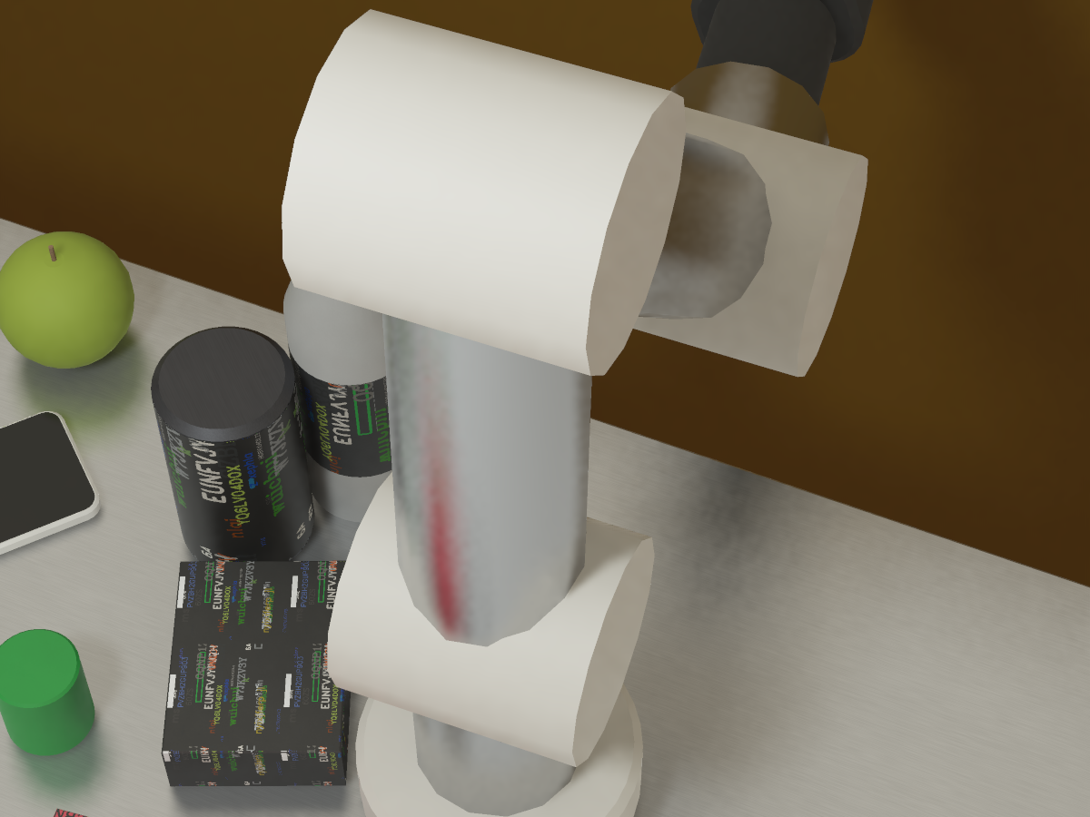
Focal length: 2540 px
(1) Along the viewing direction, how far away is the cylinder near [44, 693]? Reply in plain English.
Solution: About 1.153 metres.
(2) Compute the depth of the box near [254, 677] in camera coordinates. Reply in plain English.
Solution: Estimated at 1.174 metres.
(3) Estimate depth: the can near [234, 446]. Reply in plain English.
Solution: 1.153 metres or so.
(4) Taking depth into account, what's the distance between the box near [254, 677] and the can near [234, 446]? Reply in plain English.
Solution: About 0.109 metres, straight-line.
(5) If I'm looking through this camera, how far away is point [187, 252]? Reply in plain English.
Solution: I'd estimate 1.940 metres.
